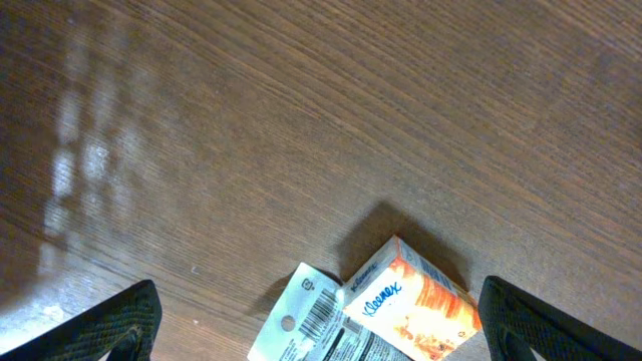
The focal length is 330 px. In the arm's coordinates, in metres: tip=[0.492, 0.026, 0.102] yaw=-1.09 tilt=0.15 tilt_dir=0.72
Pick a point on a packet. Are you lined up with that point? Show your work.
Packet: at (406, 301)
Going straight down, the gripper lands at: (327, 180)
Gap right in the image ≈ 0.048 m
Gap up in the image ≈ -0.063 m
Image right, in the arm's axes = (cos(yaw), sin(yaw)) = (cos(-1.09), sin(-1.09)) = (0.462, -0.887)
Image up, in the arm's axes = (-sin(yaw), cos(yaw)) = (0.887, 0.462)
Move = gap right × image right + gap up × image up = 0.048 × (0.462, -0.887) + (-0.063) × (0.887, 0.462) = (-0.034, -0.072) m
New position = tip + move = (0.492, 0.026) + (-0.034, -0.072) = (0.458, -0.046) m
Length of the move = √((-0.034)² + (-0.072)²) = 0.080 m
Lined up (within 0.02 m)? 0.080 ≥ 0.02, so no
